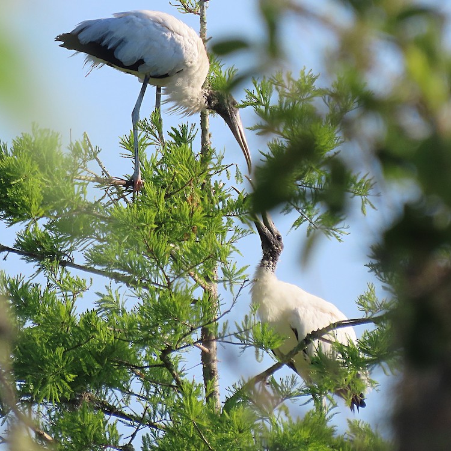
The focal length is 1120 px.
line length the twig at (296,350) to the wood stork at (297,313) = 45 centimeters
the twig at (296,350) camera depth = 313 centimeters
